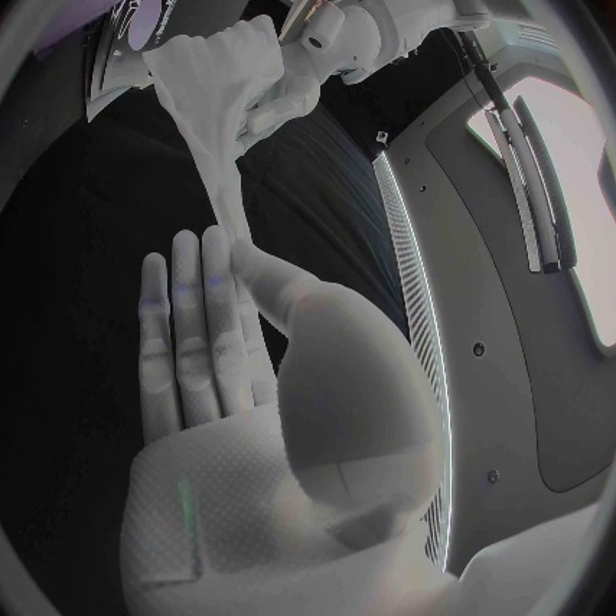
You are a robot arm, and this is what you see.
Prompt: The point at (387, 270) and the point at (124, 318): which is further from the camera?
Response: The point at (387, 270).

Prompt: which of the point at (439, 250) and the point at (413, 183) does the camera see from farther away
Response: The point at (413, 183).

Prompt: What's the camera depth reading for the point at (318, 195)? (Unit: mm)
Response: 1056 mm.

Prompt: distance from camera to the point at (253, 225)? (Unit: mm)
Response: 668 mm.

